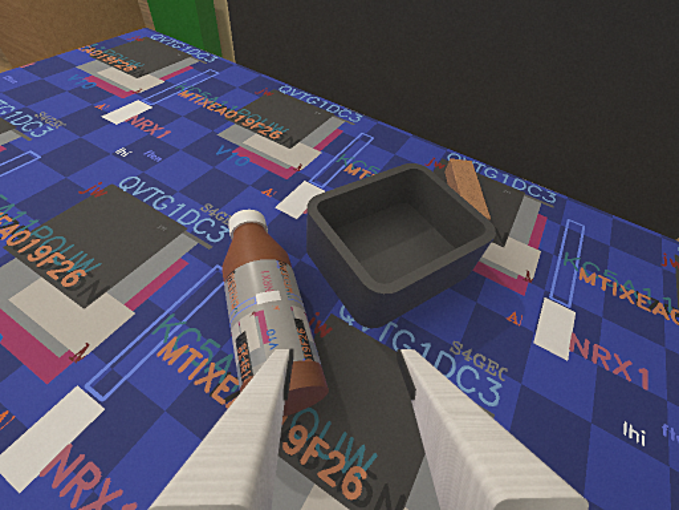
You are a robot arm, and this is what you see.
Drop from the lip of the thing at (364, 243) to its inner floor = 1.7 in
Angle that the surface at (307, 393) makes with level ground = 90 degrees
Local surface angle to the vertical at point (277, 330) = 83 degrees
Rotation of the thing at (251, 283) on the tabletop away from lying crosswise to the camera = 72 degrees
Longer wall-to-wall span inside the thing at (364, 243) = 4.4 in
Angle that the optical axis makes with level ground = 51 degrees
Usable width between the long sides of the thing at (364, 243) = 3.6 in
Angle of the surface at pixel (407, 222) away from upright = 90 degrees
